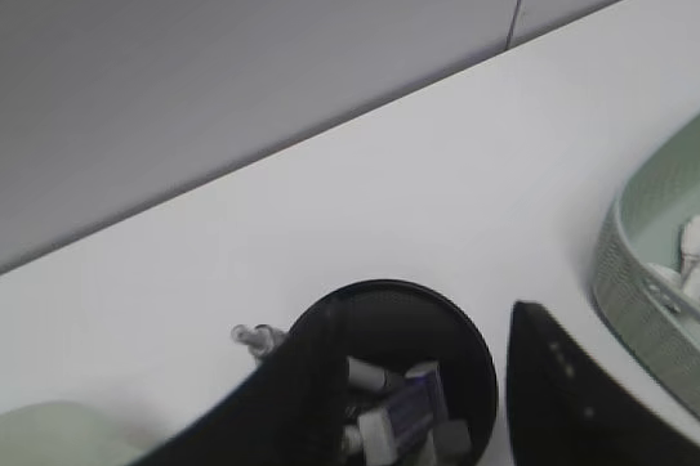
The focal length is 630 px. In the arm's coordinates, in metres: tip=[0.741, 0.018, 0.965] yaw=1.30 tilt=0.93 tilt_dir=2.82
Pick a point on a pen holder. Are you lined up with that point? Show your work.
Pen holder: pixel (387, 388)
Spot straight below the gripper: (395, 446)
Offset right in the picture ≈ -0.004 m
Offset up in the picture ≈ 0.021 m
Picture right, in the arm's axes = (cos(yaw), sin(yaw)) = (cos(1.30), sin(1.30)) = (0.267, 0.964)
Picture up, in the arm's axes = (-sin(yaw), cos(yaw)) = (-0.964, 0.267)
Move = offset right × picture right + offset up × picture up = -0.004 × (0.267, 0.964) + 0.021 × (-0.964, 0.267) = (-0.021, 0.002) m
Goal = tip + move = (0.741, 0.018) + (-0.021, 0.002) = (0.720, 0.020) m
Distance to move = √((-0.021)² + 0.002²) = 0.021 m
Lined up (within 0.02 m)? 0.021 ≥ 0.02, so no
